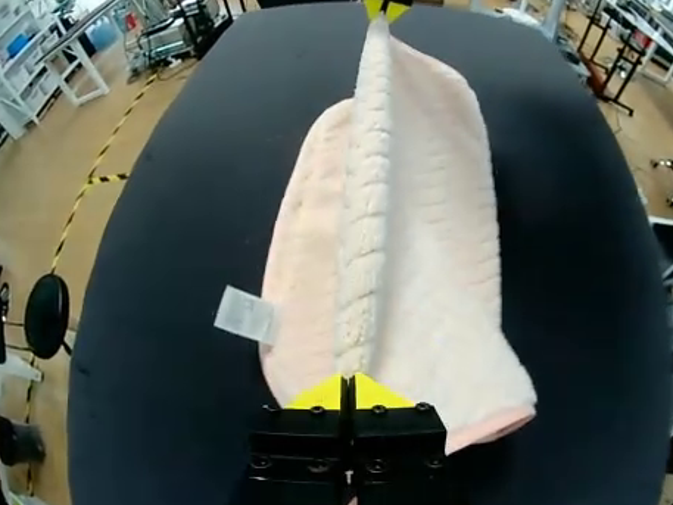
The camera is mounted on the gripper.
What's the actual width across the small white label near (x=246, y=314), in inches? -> 1.4 inches.
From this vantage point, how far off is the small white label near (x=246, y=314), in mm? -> 236 millimetres.
